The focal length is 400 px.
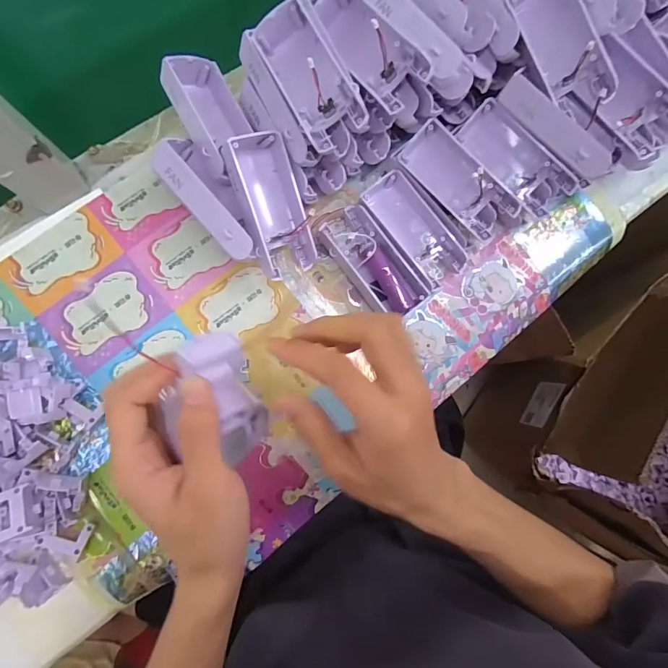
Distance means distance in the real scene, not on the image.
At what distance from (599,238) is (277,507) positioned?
1.345ft

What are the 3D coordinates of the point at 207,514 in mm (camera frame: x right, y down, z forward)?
(-65, 93, 208)

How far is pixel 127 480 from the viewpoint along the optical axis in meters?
0.21

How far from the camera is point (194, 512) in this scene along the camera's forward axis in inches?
8.13

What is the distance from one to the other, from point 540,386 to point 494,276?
1.795 feet

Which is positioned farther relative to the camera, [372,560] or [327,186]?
[372,560]

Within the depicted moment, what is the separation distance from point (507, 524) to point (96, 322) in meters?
0.36

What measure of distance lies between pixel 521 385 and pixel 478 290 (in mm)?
595

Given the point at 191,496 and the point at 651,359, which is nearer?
the point at 191,496

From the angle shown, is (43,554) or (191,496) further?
(43,554)

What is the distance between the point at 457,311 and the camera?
1.261ft

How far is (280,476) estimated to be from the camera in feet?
1.16

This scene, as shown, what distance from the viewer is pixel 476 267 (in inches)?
15.30

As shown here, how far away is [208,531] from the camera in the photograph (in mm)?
209

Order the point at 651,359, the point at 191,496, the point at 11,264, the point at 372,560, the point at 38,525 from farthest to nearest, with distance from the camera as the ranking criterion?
the point at 651,359 → the point at 372,560 → the point at 11,264 → the point at 38,525 → the point at 191,496

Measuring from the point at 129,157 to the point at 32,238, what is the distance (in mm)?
109

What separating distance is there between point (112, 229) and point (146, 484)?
0.24 meters

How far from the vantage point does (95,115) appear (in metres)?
0.64

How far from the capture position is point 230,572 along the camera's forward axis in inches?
9.17

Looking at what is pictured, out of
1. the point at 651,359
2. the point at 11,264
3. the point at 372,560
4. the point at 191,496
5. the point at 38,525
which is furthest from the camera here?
the point at 651,359

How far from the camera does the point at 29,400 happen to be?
0.31 m

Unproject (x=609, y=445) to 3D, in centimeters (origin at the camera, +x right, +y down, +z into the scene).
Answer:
(41.0, 16.6, 60.1)

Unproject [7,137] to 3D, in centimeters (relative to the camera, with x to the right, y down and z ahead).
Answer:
(-21.5, -13.0, 26.6)
